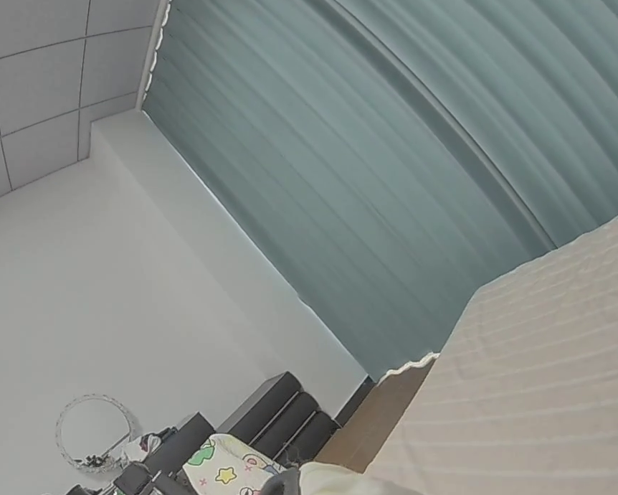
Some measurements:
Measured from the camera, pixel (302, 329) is 8.7 feet away.
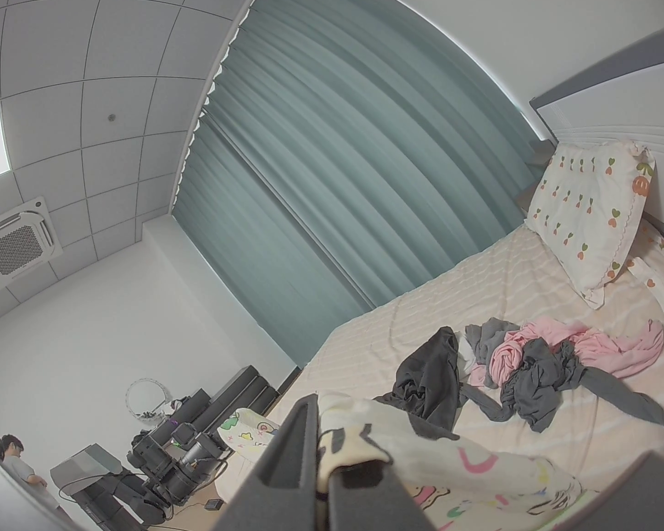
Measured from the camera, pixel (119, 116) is 4.3 feet away.
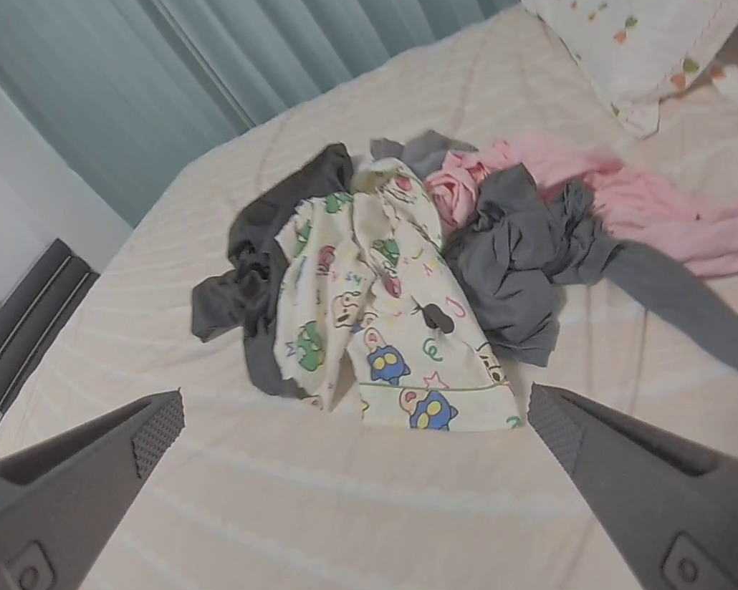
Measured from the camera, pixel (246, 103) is 5.1 feet away.
